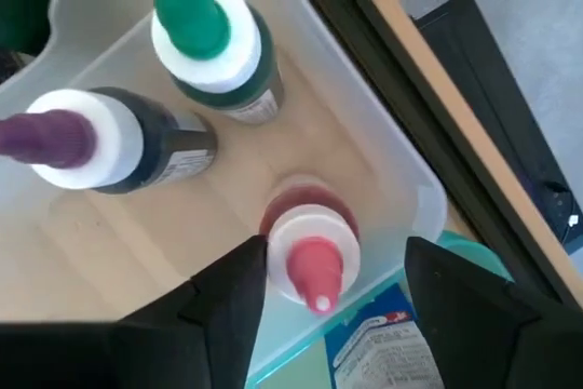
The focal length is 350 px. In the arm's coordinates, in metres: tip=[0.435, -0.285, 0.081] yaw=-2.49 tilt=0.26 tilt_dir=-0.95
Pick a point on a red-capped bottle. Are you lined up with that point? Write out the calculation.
Red-capped bottle: pixel (311, 251)
Where the gripper would land: (340, 251)
Error right in the picture ≈ -0.010 m
Error up in the picture ≈ 0.004 m
Picture right, in the arm's axes = (cos(yaw), sin(yaw)) = (cos(-2.49), sin(-2.49)) = (-0.795, -0.606)
Picture up, in the arm's axes = (-sin(yaw), cos(yaw)) = (0.606, -0.795)
Move = error right × picture right + error up × picture up = -0.010 × (-0.795, -0.606) + 0.004 × (0.606, -0.795) = (0.010, 0.003) m
New position = tip + move = (0.435, -0.285) + (0.010, 0.003) = (0.445, -0.282) m
Length of the move = √(0.010² + 0.003²) = 0.010 m
Lined up (within 0.02 m)? 0.010 < 0.02, so yes
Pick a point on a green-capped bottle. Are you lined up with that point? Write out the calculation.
Green-capped bottle: pixel (214, 43)
Where the gripper would land: (340, 251)
Error right in the picture ≈ -0.034 m
Error up in the picture ≈ 0.057 m
Picture right, in the arm's axes = (cos(yaw), sin(yaw)) = (cos(-2.49), sin(-2.49)) = (-0.795, -0.606)
Picture up, in the arm's axes = (-sin(yaw), cos(yaw)) = (0.606, -0.795)
Move = error right × picture right + error up × picture up = -0.034 × (-0.795, -0.606) + 0.057 × (0.606, -0.795) = (0.062, -0.025) m
New position = tip + move = (0.435, -0.285) + (0.062, -0.025) = (0.497, -0.310) m
Length of the move = √(0.062² + (-0.025)²) = 0.067 m
Lined up (within 0.02 m)? 0.067 ≥ 0.02, so no
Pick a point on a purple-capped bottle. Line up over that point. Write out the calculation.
Purple-capped bottle: pixel (92, 141)
Where the gripper would land: (340, 251)
Error right in the picture ≈ -0.067 m
Error up in the picture ≈ 0.032 m
Picture right, in the arm's axes = (cos(yaw), sin(yaw)) = (cos(-2.49), sin(-2.49)) = (-0.795, -0.606)
Picture up, in the arm's axes = (-sin(yaw), cos(yaw)) = (0.606, -0.795)
Move = error right × picture right + error up × picture up = -0.067 × (-0.795, -0.606) + 0.032 × (0.606, -0.795) = (0.073, 0.015) m
New position = tip + move = (0.435, -0.285) + (0.073, 0.015) = (0.508, -0.270) m
Length of the move = √(0.073² + 0.015²) = 0.075 m
Lined up to begin with (within 0.02 m)? 0.075 ≥ 0.02, so no
